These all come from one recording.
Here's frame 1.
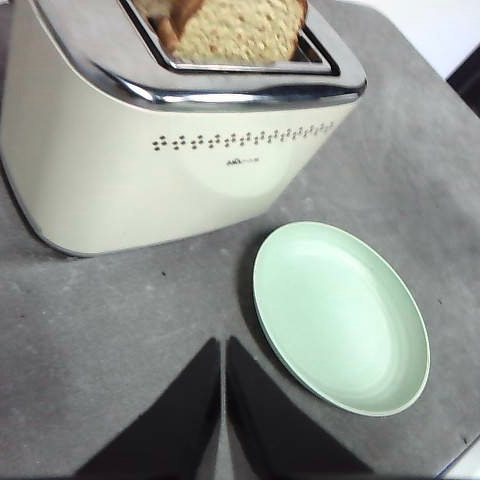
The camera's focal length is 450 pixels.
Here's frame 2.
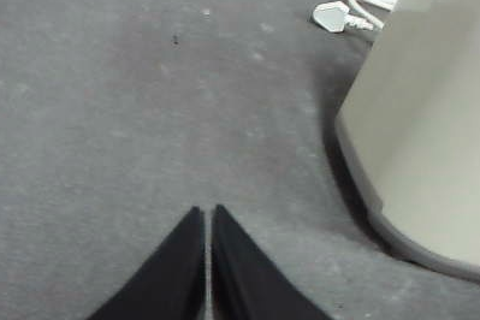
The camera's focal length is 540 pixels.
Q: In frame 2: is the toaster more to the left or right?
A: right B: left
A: A: right
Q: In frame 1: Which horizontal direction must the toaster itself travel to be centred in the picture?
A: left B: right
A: B: right
